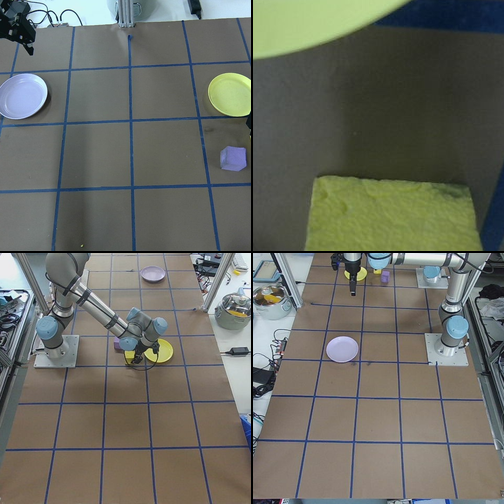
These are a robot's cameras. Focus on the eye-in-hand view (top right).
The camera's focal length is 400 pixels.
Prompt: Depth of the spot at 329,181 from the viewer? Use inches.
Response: The camera sees the spot at 329,181 at a depth of 6.0in.

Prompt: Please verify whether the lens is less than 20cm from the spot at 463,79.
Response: Yep.

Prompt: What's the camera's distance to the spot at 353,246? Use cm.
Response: From the viewpoint of this photo, the spot at 353,246 is 12.9cm away.

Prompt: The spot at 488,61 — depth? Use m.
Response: Looking through the camera, the spot at 488,61 is about 0.130m away.

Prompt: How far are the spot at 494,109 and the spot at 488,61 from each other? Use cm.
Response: Measured in 3D, the distance from the spot at 494,109 to the spot at 488,61 is 1.8cm.

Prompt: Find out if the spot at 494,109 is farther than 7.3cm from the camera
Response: Yep.

